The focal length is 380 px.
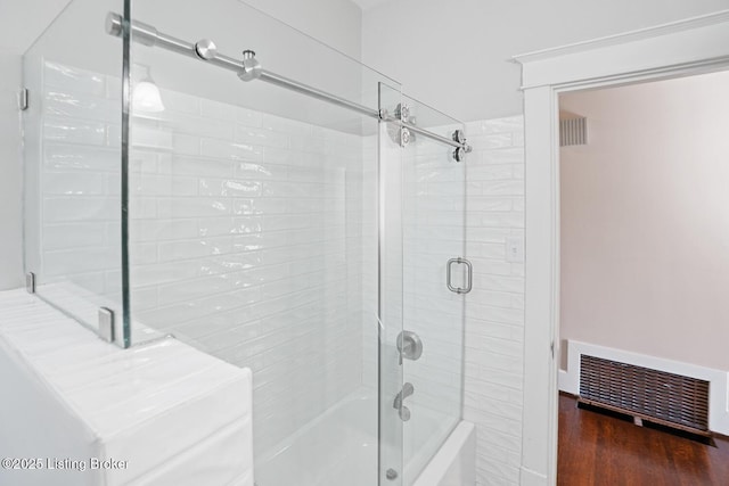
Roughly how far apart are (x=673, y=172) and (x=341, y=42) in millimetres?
2553

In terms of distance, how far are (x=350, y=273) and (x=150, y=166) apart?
96cm

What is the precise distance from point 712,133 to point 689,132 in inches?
4.9

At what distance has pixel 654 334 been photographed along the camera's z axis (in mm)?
2840

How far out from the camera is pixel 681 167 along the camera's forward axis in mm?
2750

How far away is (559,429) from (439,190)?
206cm

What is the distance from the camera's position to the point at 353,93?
157cm

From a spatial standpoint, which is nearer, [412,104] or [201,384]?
[201,384]

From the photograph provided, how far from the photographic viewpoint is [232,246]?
56.7 inches

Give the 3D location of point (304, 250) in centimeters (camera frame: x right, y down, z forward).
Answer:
(-27, 4, 171)

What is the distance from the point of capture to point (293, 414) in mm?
1658

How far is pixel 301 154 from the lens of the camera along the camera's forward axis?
166 cm

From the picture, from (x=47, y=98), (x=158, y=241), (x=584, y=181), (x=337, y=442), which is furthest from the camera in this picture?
(x=584, y=181)

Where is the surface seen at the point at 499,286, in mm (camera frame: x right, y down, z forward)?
(674, 216, 1896)

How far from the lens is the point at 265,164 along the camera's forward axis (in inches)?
60.4

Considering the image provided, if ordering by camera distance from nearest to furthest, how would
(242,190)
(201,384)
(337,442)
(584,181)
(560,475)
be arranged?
(201,384) → (242,190) → (337,442) → (560,475) → (584,181)

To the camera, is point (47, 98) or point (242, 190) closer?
point (47, 98)

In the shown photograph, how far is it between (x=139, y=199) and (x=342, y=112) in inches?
36.0

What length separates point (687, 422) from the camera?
263 cm

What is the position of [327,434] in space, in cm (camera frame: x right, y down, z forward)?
(-17, 90, 178)

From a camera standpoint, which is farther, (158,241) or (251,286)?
(251,286)

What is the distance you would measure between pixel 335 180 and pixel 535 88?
1.03 meters

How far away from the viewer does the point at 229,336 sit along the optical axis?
1428 millimetres
